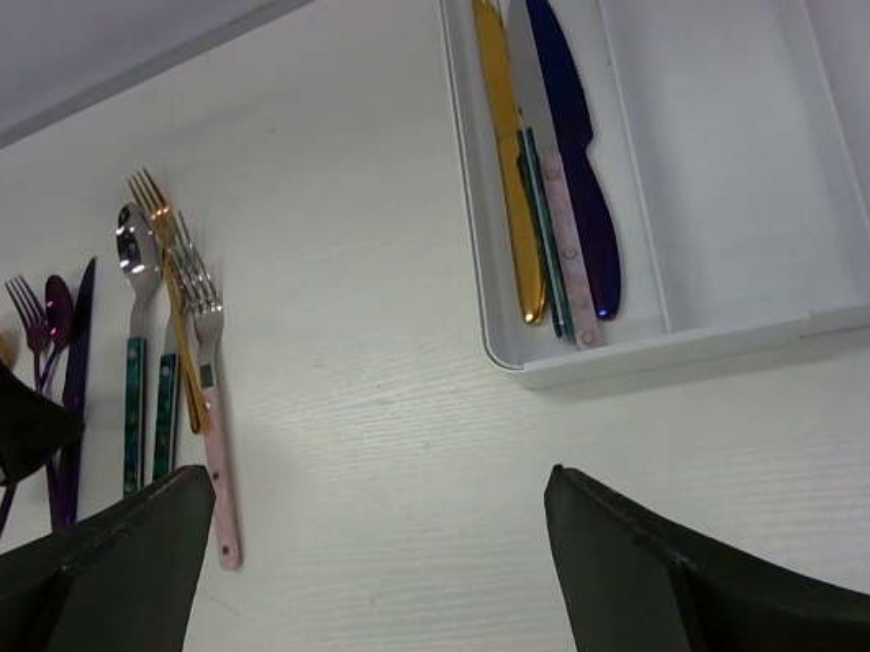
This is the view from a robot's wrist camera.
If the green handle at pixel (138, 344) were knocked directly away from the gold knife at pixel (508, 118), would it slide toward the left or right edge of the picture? left
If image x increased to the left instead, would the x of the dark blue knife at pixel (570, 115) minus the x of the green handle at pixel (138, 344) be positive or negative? negative
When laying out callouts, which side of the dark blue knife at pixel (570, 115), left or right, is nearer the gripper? left
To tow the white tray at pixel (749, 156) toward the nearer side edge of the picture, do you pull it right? yes
